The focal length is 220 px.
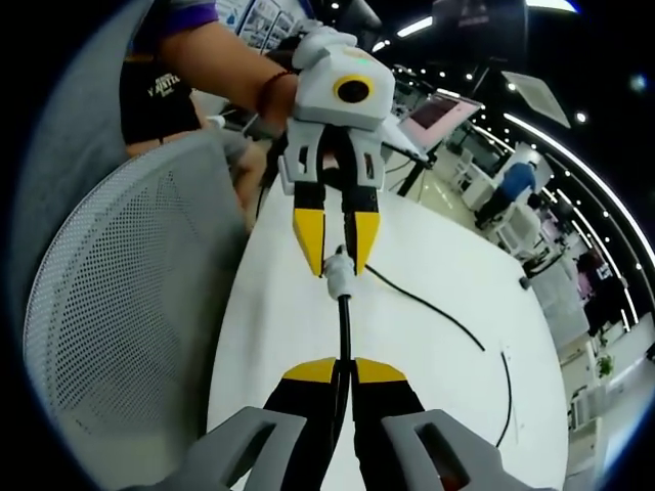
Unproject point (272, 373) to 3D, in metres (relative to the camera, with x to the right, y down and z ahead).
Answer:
(-0.071, 0.131, 0.207)

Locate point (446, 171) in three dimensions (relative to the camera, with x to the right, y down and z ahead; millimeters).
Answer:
(2365, -1810, 3992)

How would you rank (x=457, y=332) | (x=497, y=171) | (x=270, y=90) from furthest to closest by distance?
(x=497, y=171) > (x=457, y=332) > (x=270, y=90)

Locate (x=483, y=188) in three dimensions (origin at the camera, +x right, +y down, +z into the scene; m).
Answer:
(2.487, -1.131, 2.941)

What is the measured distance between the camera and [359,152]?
171mm

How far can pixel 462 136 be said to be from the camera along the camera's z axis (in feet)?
14.466

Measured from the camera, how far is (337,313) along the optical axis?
0.293 meters

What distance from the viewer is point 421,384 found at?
261mm

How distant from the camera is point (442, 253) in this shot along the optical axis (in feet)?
1.703

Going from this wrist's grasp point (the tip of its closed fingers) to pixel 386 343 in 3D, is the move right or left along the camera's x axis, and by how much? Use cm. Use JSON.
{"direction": "right", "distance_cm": 6.7}

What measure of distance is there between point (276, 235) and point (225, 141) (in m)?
0.814

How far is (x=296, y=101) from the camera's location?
137 millimetres

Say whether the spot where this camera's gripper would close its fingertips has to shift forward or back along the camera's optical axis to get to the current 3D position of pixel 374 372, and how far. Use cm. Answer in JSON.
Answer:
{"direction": "back", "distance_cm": 3.8}

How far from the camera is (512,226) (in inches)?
78.79

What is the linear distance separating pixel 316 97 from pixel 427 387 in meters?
0.373

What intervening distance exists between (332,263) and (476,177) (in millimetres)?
4134

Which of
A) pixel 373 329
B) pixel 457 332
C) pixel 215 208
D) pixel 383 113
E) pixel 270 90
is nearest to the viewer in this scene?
pixel 383 113

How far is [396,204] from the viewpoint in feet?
1.928

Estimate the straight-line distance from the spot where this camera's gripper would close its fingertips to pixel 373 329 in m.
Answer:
0.183

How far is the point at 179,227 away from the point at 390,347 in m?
0.316

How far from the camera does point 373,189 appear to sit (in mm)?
170

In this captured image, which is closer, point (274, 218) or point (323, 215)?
point (323, 215)

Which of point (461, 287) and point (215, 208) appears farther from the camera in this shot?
point (461, 287)

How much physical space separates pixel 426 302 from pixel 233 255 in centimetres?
34.2

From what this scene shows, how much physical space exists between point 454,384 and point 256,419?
14.17 inches

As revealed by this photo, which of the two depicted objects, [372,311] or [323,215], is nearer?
[323,215]

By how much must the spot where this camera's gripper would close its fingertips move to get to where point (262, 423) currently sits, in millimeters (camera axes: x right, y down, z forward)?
(-26, -11, -78)
